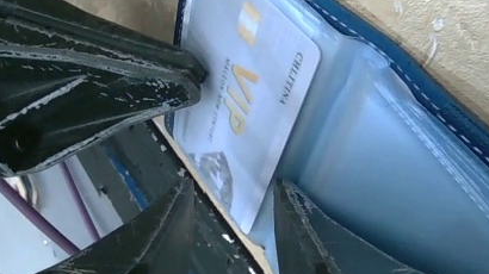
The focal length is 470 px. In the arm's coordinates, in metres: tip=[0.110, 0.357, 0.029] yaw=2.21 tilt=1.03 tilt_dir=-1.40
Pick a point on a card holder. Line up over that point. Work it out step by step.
Card holder: at (391, 156)
Spot straight below the gripper: (257, 180)
Error right in the picture ≈ 0.047 m
Error up in the picture ≈ 0.030 m
Picture right, in the arm's axes = (cos(yaw), sin(yaw)) = (cos(2.21), sin(2.21)) = (-0.597, 0.803)
Picture up, in the arm's axes = (-sin(yaw), cos(yaw)) = (-0.803, -0.597)
Move = error right × picture right + error up × picture up = 0.047 × (-0.597, 0.803) + 0.030 × (-0.803, -0.597) = (-0.052, 0.020) m
Target = tip + move = (0.110, 0.357) + (-0.052, 0.020) = (0.058, 0.377) m
Length of the move = √((-0.052)² + 0.020²) = 0.056 m
Lined up to begin with (within 0.02 m)? 0.056 ≥ 0.02, so no
